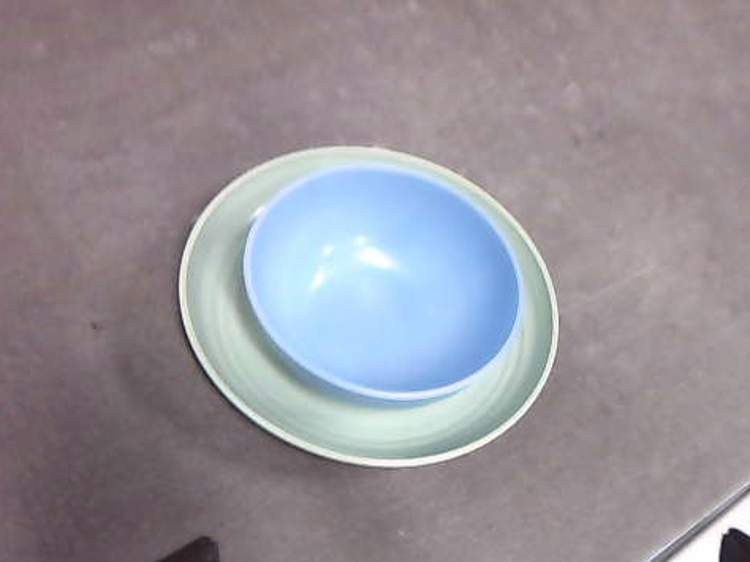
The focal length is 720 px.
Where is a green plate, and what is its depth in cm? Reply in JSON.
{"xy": [339, 428], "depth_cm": 35.7}
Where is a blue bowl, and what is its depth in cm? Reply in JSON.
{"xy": [385, 281], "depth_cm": 40.8}
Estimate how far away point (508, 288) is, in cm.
38.8
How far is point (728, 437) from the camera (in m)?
0.432
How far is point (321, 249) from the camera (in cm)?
39.4
